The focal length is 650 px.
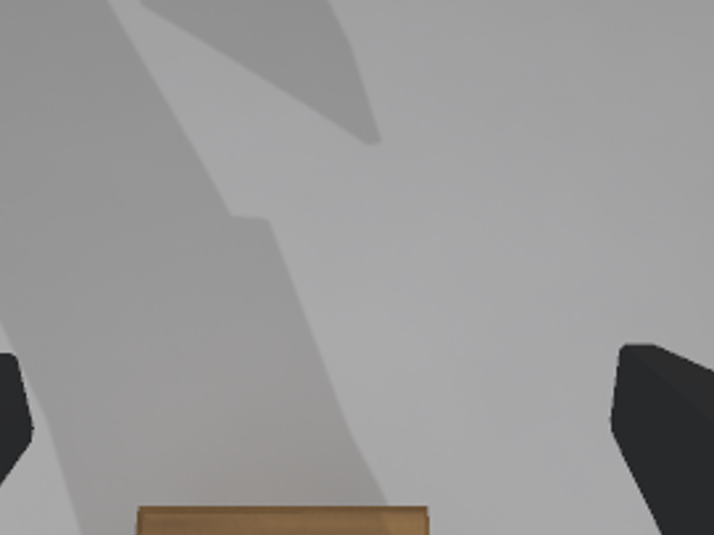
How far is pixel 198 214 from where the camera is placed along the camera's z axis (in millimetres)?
159

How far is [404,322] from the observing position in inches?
6.20

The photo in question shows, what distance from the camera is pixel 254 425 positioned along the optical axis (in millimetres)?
144

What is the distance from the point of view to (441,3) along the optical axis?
0.194m

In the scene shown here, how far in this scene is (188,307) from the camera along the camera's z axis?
0.151m

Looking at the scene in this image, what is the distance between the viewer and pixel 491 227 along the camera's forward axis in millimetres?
170

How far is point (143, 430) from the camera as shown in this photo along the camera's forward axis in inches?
5.51

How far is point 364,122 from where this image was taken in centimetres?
17.6

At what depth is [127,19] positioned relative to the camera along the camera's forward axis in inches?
6.90

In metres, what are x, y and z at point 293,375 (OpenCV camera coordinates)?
(-0.014, 0.025, 0.149)
